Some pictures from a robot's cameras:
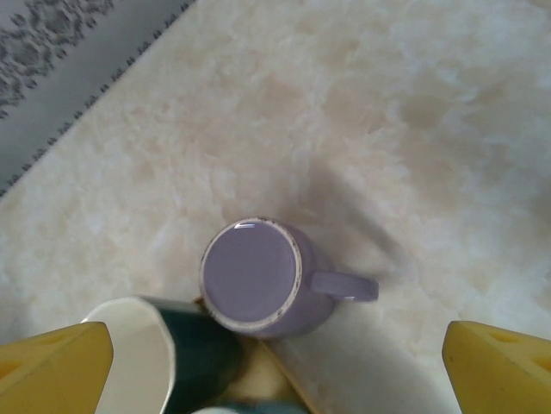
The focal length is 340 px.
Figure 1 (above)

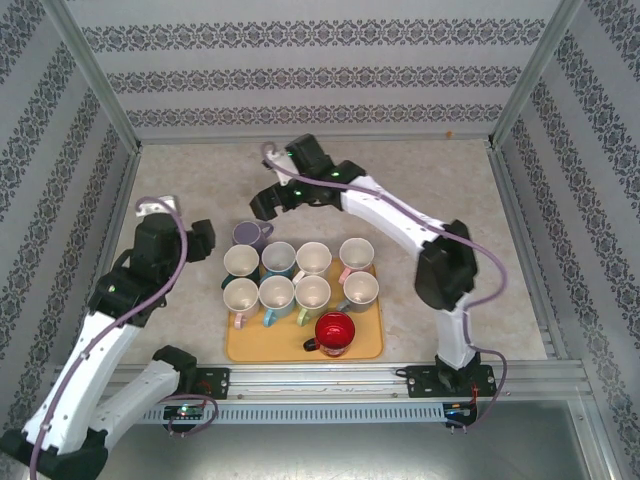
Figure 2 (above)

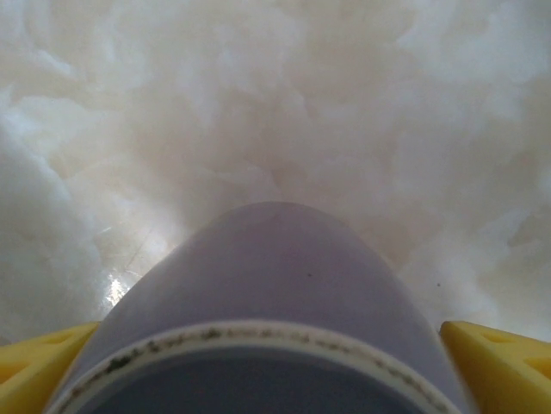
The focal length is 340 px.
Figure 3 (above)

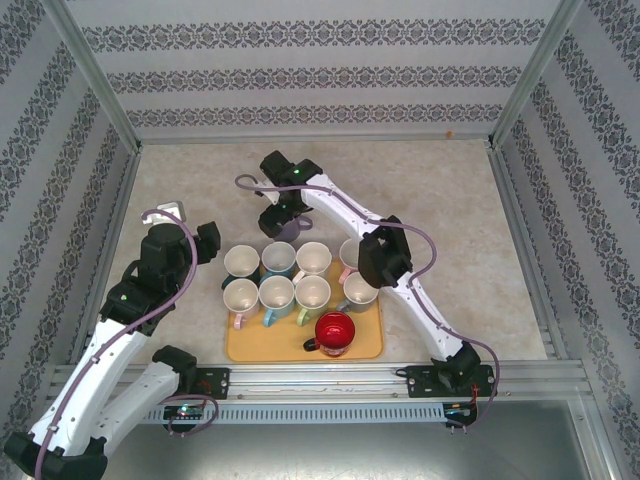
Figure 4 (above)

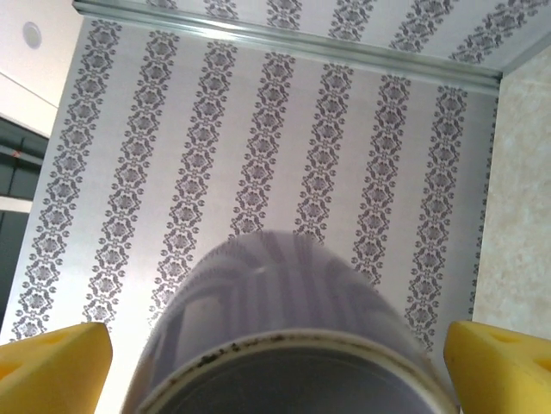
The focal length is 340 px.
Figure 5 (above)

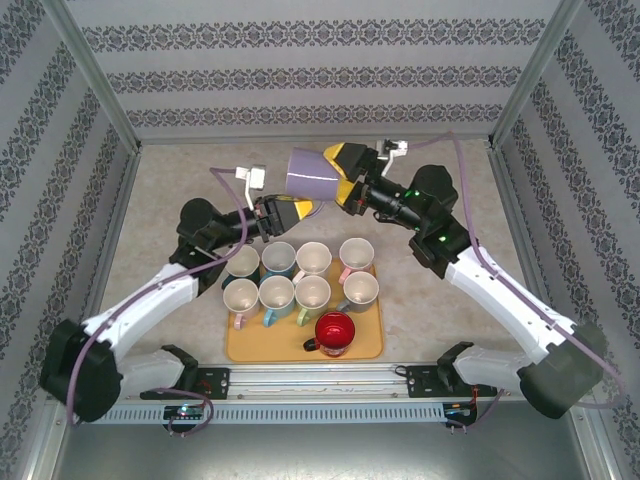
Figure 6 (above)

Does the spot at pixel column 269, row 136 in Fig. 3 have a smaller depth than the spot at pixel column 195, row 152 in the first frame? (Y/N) Y
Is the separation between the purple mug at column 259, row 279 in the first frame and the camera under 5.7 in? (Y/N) N
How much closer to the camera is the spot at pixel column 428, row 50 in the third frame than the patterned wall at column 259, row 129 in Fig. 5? 24.9 in
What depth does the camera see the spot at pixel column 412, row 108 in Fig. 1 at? about 12.1 in
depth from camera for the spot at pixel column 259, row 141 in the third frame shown about 4.9 in
